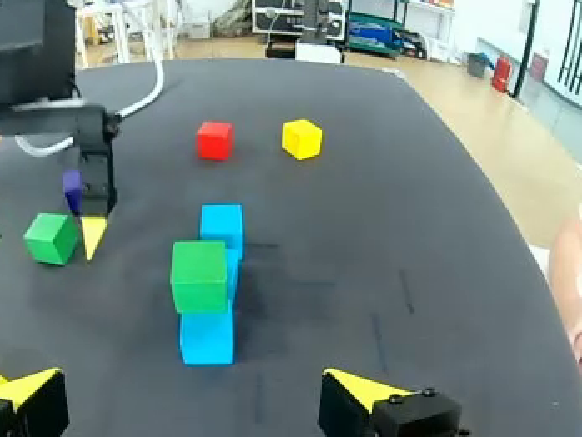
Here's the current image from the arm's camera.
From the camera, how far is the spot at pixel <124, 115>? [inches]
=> 16.9 inches
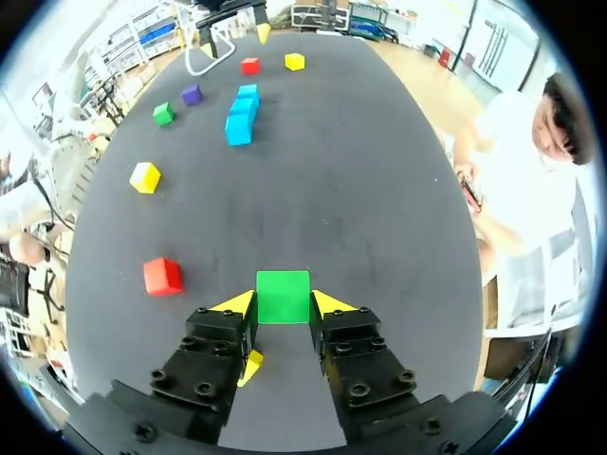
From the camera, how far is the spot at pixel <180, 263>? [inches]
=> 7.7 inches
